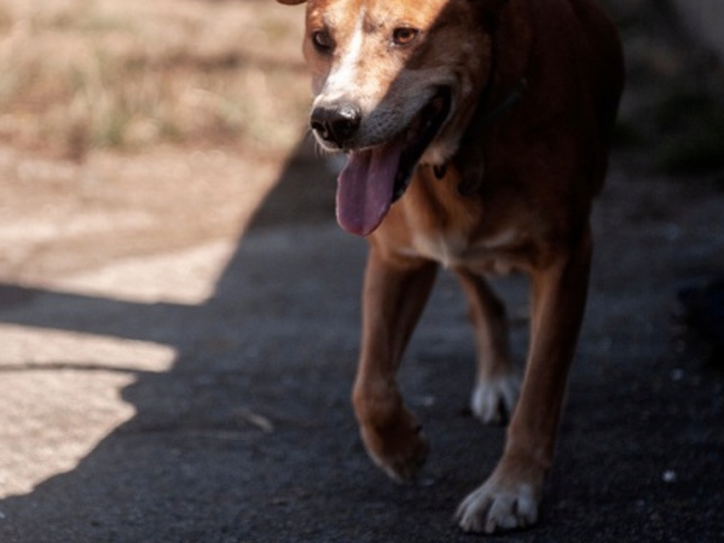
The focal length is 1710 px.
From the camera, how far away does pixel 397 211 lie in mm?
3476

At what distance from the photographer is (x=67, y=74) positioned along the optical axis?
300 inches

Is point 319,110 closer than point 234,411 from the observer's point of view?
Yes

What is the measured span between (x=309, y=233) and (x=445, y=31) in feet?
8.89

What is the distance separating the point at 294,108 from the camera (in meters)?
7.61

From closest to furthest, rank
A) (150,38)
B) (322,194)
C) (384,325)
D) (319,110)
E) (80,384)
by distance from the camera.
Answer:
(319,110), (384,325), (80,384), (322,194), (150,38)

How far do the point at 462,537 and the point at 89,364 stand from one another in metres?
1.40

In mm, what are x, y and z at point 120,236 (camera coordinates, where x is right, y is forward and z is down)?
(-820, 5791, -119)

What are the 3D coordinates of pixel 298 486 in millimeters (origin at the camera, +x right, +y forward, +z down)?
(-135, 3652, 455)

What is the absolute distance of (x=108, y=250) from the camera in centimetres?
560

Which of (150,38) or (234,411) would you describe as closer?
(234,411)

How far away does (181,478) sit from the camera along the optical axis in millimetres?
3674

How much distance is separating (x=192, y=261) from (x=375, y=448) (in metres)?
2.04

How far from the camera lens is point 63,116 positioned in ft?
23.0

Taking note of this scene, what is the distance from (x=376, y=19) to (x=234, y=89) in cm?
457

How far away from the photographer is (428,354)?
4604mm

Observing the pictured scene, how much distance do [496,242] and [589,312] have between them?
151cm

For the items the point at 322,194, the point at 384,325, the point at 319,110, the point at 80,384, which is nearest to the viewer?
the point at 319,110

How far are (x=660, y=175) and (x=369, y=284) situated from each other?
3.11 m

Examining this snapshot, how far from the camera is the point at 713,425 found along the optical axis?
13.1 ft

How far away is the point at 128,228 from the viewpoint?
19.3 feet

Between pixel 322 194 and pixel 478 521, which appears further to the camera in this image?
pixel 322 194

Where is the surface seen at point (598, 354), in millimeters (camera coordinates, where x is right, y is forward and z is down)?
(611, 4517, 216)
